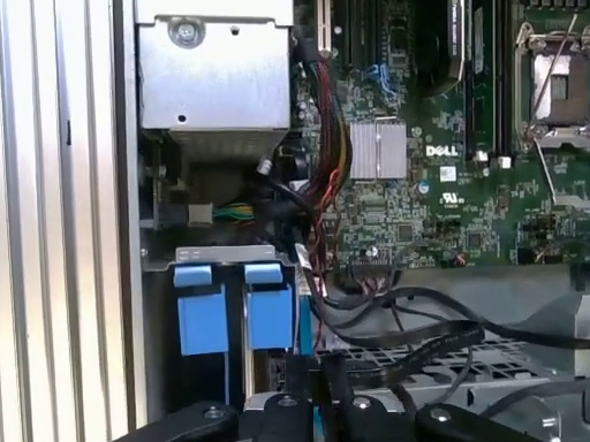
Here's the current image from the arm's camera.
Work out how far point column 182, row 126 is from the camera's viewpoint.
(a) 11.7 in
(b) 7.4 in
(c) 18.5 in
(b)
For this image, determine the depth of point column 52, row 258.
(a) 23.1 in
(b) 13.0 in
(b)
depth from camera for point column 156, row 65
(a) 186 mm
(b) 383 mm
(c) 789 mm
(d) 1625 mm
(a)
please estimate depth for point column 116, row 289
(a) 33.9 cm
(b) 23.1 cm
(a)
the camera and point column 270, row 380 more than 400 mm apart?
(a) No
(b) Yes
(a)
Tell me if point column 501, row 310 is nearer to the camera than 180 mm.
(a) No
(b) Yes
(a)
